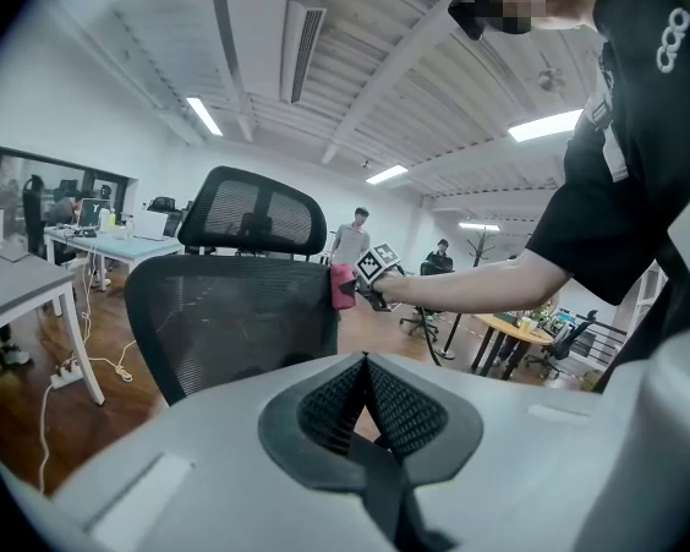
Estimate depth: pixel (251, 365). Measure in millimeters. around 336mm
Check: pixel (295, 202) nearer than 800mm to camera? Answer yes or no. yes
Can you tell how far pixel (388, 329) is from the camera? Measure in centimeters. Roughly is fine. around 253cm
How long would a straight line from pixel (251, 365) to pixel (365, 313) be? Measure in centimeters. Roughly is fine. around 267cm
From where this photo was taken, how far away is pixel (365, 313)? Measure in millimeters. around 2923mm
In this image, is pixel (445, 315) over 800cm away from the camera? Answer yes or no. no
